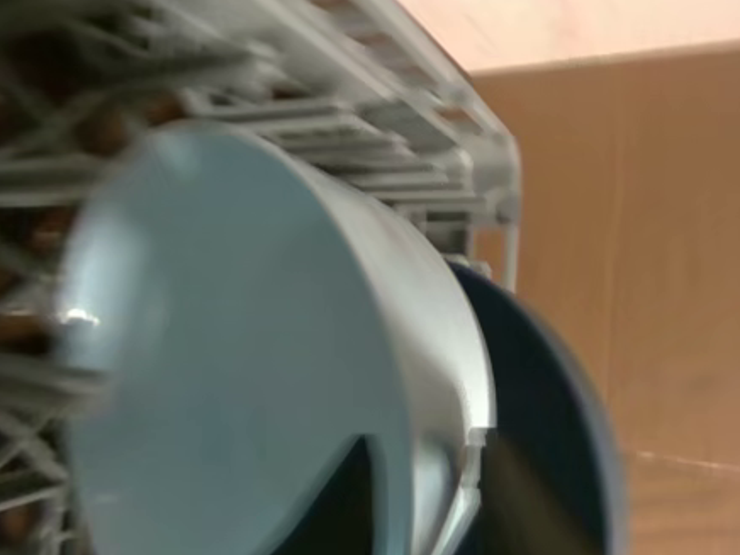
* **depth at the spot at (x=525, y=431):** 0.204 metres.
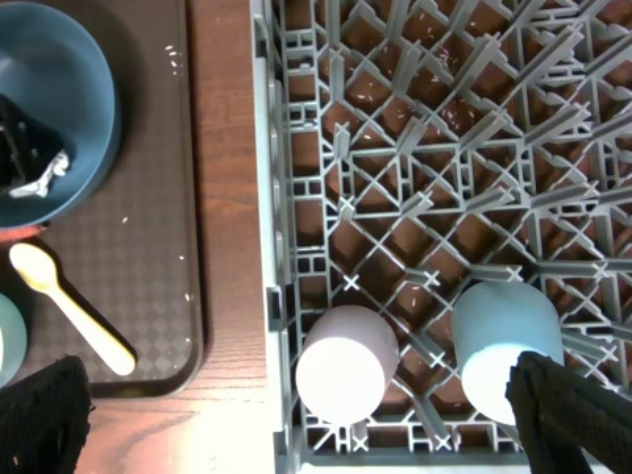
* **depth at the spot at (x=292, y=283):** 0.363 metres.
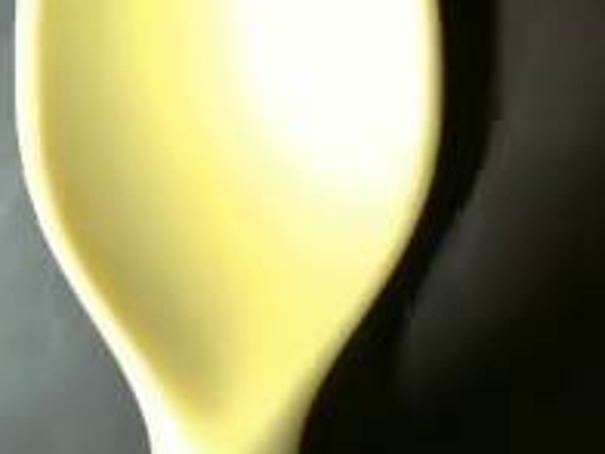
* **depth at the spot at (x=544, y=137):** 0.089 metres.
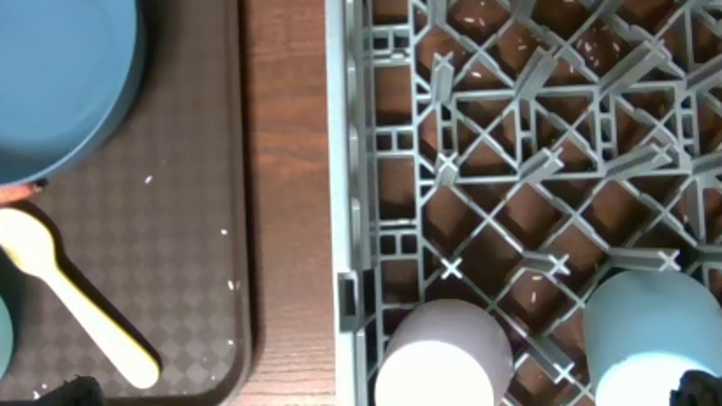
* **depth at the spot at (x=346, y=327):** 0.288 metres.
